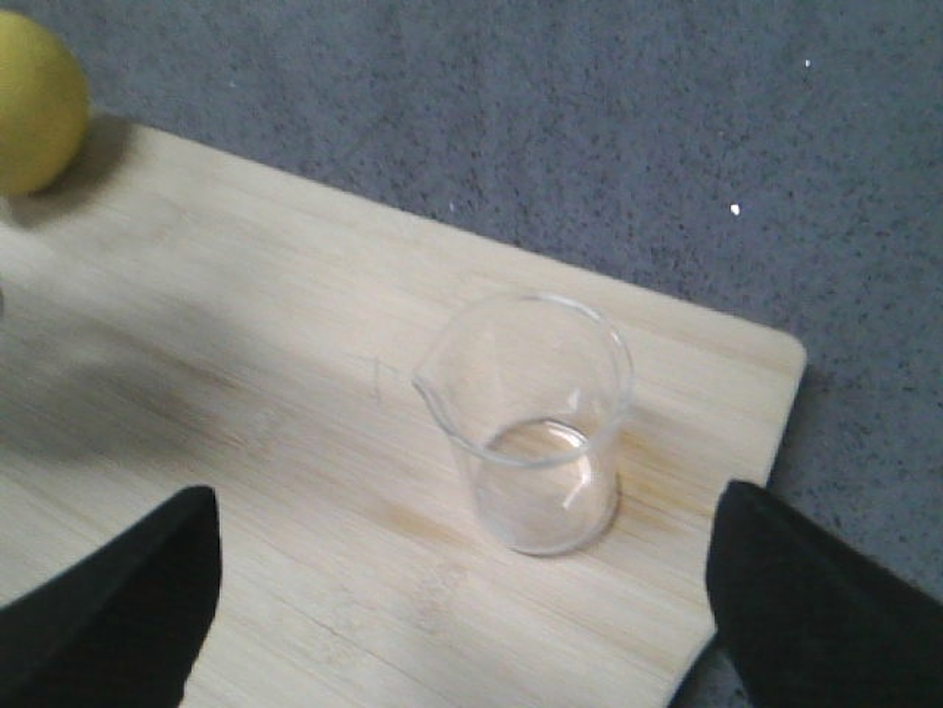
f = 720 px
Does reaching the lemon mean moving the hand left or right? left
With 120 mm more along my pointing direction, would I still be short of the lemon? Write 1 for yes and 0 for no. 1
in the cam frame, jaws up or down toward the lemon up
